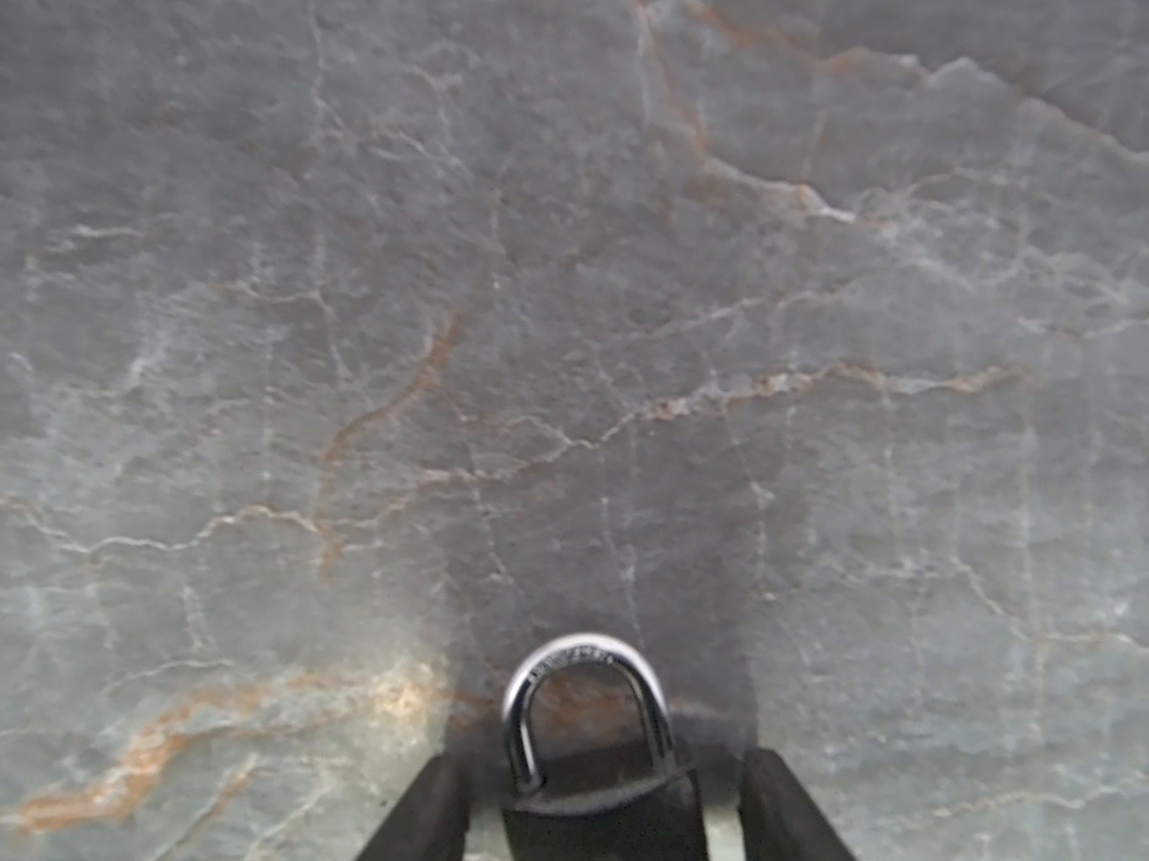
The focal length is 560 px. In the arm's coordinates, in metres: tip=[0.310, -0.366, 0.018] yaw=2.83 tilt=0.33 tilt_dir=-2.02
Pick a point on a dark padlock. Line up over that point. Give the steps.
Dark padlock: at (608, 843)
Going straight down, the gripper lands at: (588, 794)
Offset right in the picture ~ 0.003 m
Offset up in the picture ~ -0.001 m
Picture right, in the arm's axes = (cos(yaw), sin(yaw)) = (cos(2.83), sin(2.83)) = (-0.952, 0.307)
Picture up, in the arm's axes = (-sin(yaw), cos(yaw)) = (-0.307, -0.952)
Move = offset right * picture right + offset up * picture up = 0.003 * (-0.952, 0.307) + (-0.001) * (-0.307, -0.952) = (-0.003, 0.002) m
Goal = tip + move = (0.310, -0.366) + (-0.003, 0.002) = (0.307, -0.364) m
Length of the move = sqrt((-0.003)**2 + 0.002**2) = 0.004 m
Lined up already (within 0.02 m)? 0.004 < 0.02, so yes
